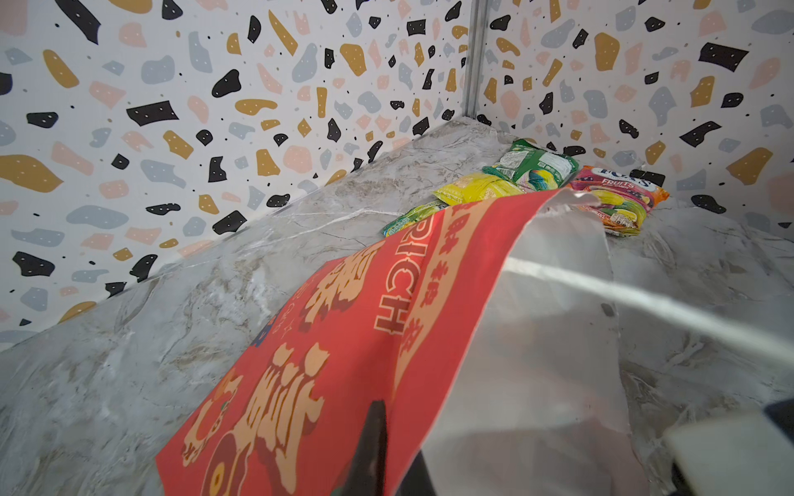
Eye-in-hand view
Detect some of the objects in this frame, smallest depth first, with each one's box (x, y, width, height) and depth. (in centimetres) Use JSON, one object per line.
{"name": "red candy bag", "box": [566, 166, 103, 70], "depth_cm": 43.7}
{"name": "yellow snack bag", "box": [433, 172, 91, 33], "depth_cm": 45.8}
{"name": "green snack bag", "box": [381, 199, 68, 37], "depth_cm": 46.0}
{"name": "green snack bag", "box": [483, 139, 98, 52], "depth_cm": 49.7}

